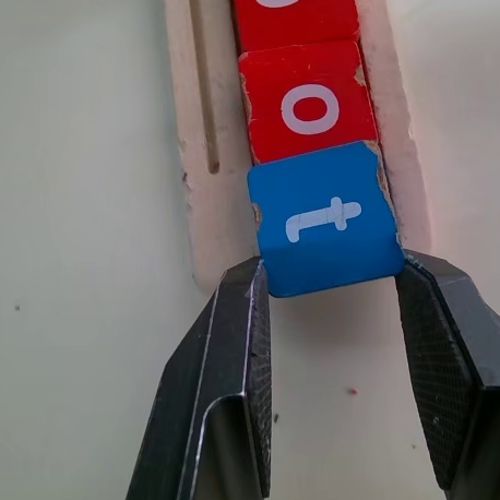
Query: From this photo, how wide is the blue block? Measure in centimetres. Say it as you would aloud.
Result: Three centimetres
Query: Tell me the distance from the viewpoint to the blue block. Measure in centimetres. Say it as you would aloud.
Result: Nine centimetres
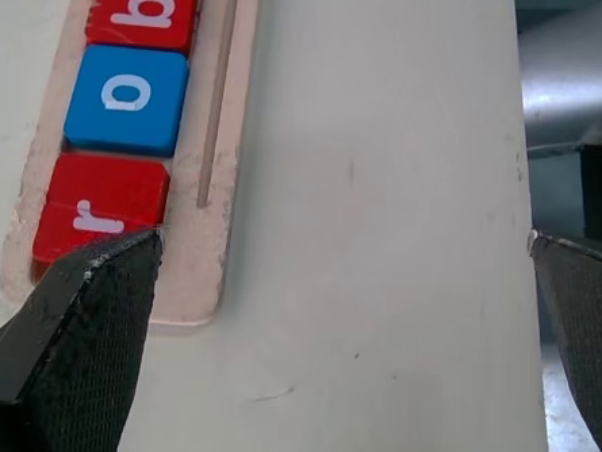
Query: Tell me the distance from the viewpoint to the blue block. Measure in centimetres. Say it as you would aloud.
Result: Fifteen centimetres
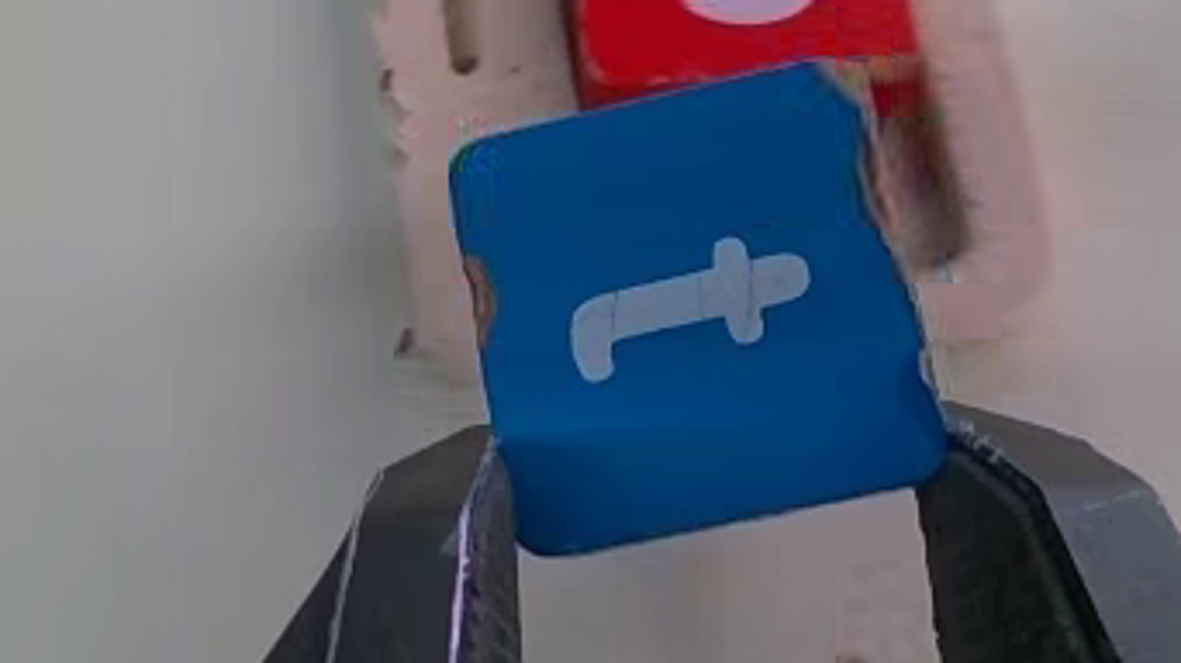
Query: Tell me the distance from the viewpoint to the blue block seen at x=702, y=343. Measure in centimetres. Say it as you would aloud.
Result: Ten centimetres
